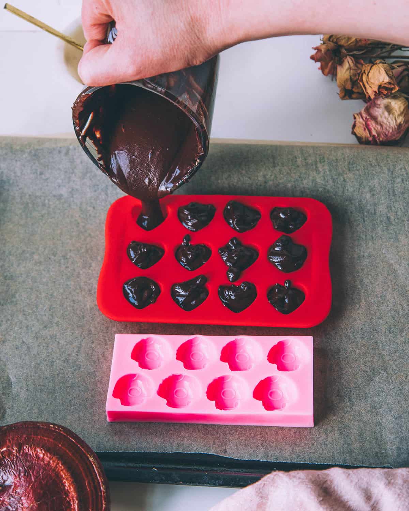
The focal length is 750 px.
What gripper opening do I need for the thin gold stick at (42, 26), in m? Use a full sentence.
To grasp the thin gold stick at (42, 26), the gripper must open about 0.006 metres.

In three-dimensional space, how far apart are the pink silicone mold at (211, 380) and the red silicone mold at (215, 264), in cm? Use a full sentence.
Measured in 3D, the distance from the pink silicone mold at (211, 380) to the red silicone mold at (215, 264) is 11.2 centimetres.

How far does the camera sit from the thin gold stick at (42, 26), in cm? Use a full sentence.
Measured from the camera, the thin gold stick at (42, 26) is 72.2 centimetres away.

